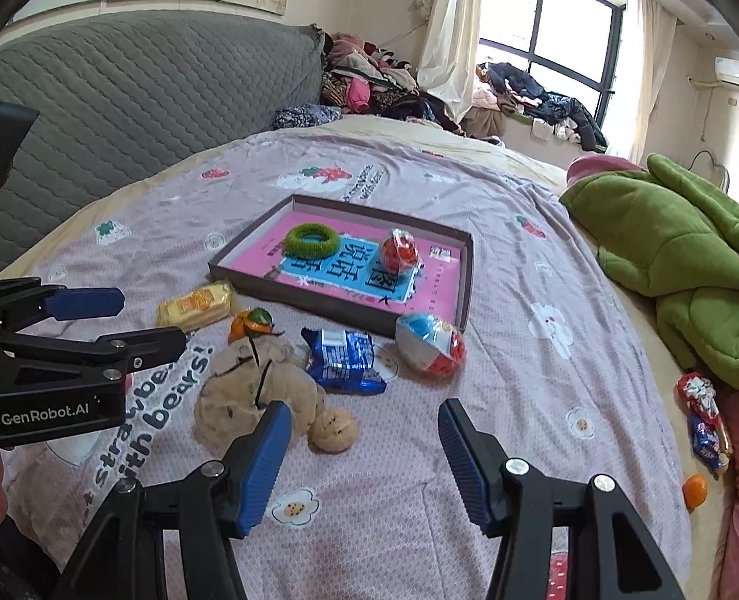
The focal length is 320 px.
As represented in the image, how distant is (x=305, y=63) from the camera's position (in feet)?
4.233

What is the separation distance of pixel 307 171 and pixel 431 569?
0.715m

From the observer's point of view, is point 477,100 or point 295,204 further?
point 477,100

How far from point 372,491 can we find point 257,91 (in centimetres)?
141.3

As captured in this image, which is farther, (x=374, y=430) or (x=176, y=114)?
(x=176, y=114)

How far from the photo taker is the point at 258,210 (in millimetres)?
502

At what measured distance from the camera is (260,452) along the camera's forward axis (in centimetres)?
8.2

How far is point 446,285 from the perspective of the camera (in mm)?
392

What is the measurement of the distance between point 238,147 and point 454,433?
0.944 m

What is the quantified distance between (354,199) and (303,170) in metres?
0.184

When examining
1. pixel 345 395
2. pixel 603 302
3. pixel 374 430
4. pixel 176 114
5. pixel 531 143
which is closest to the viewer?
pixel 374 430

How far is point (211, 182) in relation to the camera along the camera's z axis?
0.591 m

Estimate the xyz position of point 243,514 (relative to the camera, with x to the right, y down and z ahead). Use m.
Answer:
(-0.031, 0.052, 0.059)

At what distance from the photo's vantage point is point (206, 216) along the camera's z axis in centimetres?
47.3

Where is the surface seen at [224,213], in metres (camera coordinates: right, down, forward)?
(-0.248, -0.153, 0.486)

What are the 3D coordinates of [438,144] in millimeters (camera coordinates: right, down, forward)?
(279, -643, 1157)

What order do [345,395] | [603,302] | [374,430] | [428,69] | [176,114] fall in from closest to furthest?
[374,430]
[345,395]
[603,302]
[176,114]
[428,69]

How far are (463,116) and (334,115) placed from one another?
53.82 inches

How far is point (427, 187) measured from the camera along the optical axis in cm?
65.8

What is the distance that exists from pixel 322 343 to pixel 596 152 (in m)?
3.084

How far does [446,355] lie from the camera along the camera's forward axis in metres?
0.254

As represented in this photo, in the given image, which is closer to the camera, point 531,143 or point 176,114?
point 176,114

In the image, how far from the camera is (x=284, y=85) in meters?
1.194
